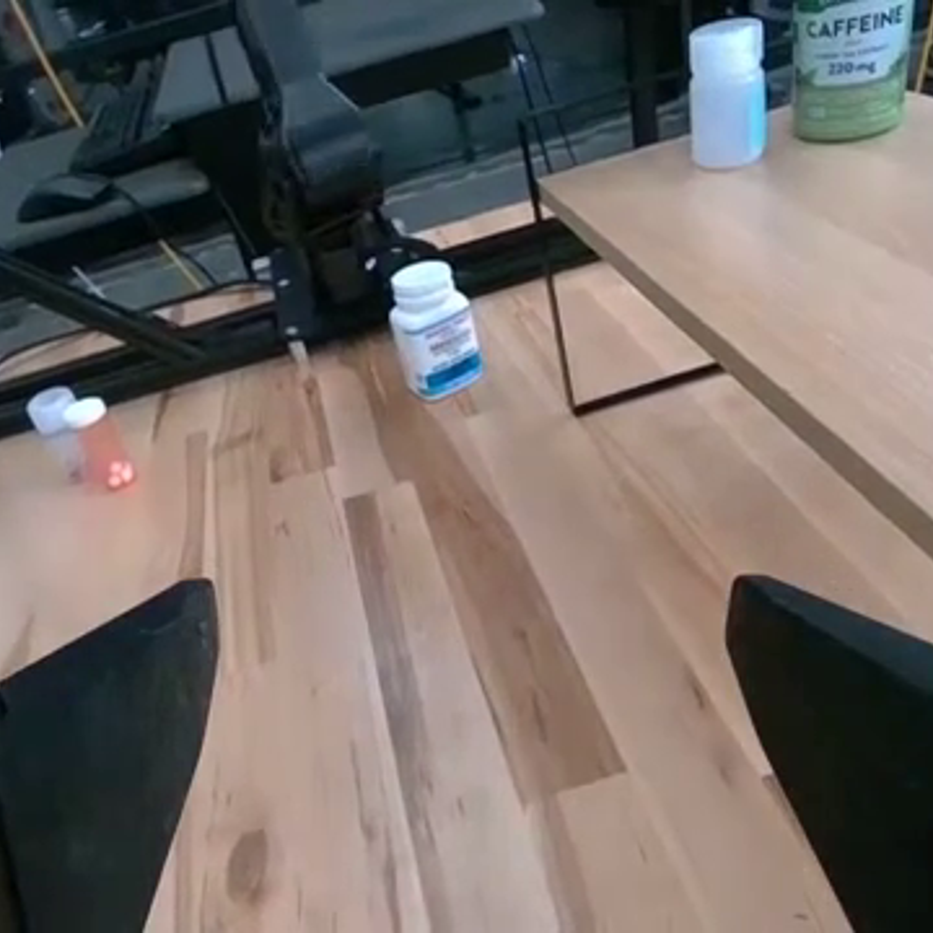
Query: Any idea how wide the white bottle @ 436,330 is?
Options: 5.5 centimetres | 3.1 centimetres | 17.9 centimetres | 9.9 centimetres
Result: 5.5 centimetres
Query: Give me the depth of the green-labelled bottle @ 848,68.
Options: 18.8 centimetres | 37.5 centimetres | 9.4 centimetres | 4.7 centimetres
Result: 37.5 centimetres
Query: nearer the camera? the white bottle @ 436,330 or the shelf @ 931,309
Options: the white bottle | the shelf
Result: the shelf
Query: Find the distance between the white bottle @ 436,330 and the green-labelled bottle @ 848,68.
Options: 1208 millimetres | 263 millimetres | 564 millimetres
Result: 263 millimetres
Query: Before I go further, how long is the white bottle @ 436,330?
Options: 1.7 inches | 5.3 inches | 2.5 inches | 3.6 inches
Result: 3.6 inches
